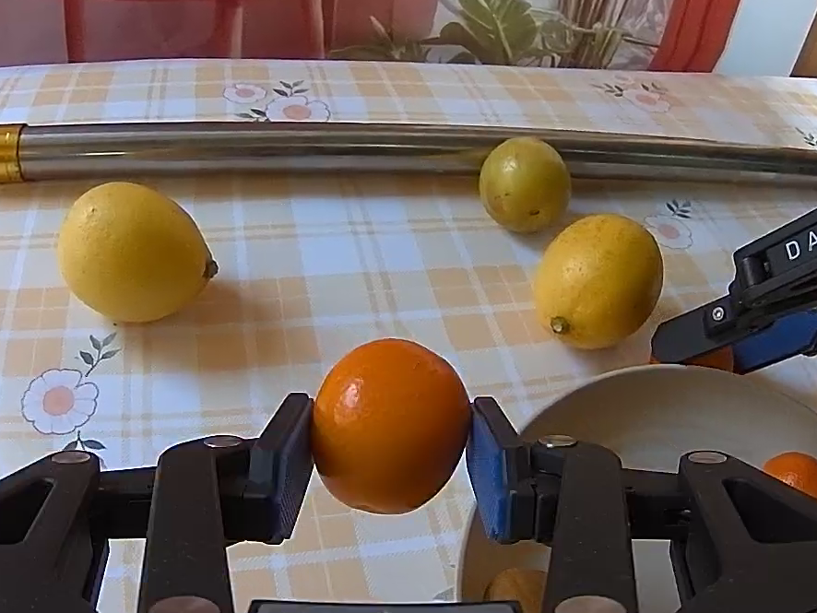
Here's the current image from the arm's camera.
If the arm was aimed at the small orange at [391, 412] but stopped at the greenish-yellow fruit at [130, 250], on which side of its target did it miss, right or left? left
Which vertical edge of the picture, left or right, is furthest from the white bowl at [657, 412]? left
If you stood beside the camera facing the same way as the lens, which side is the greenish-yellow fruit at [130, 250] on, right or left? left
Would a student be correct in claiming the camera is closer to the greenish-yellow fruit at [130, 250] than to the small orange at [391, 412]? no
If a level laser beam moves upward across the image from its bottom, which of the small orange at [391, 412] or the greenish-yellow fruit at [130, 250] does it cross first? the small orange
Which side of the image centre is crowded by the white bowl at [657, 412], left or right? right
